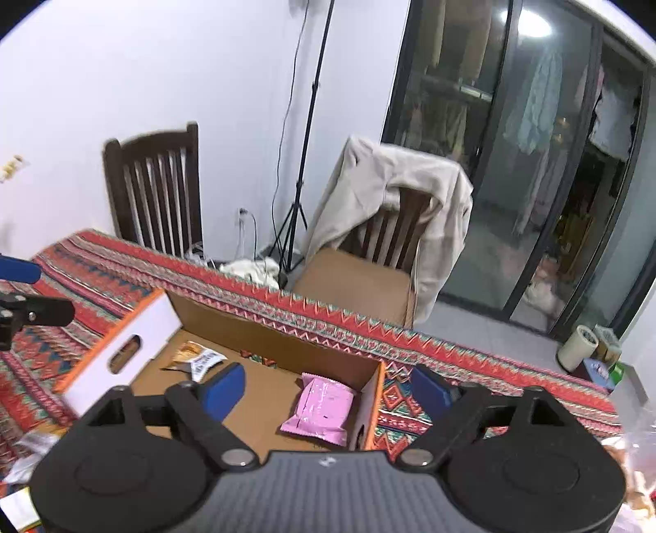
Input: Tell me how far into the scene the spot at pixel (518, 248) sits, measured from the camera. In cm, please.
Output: The spot at pixel (518, 248) sits about 181.0 centimeters away.
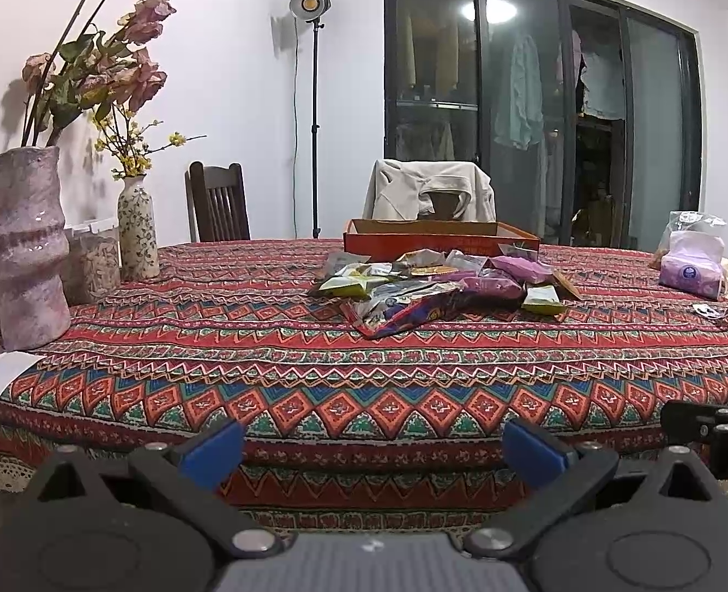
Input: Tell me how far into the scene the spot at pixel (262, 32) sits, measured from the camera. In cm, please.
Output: The spot at pixel (262, 32) sits about 158.1 centimeters away.
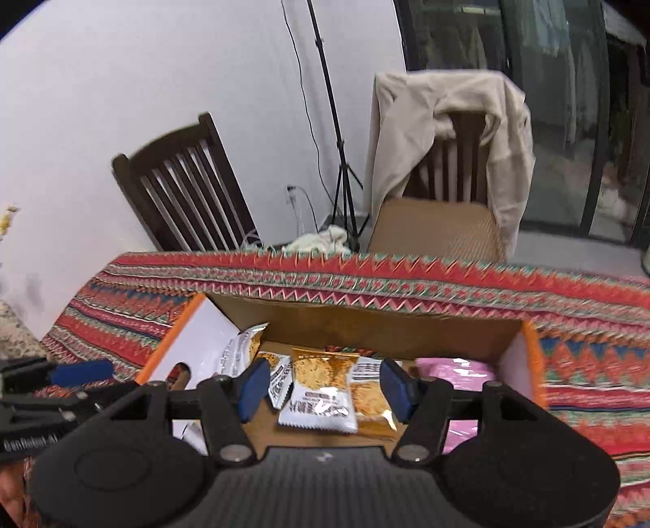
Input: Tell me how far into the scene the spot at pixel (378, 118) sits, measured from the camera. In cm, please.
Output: The spot at pixel (378, 118) sits about 84.3 centimeters away.
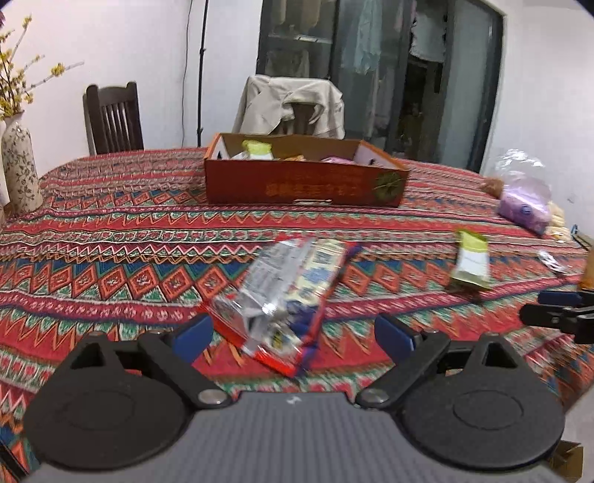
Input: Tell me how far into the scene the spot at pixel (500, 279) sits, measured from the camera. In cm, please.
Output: The spot at pixel (500, 279) sits about 29.6 centimeters away.
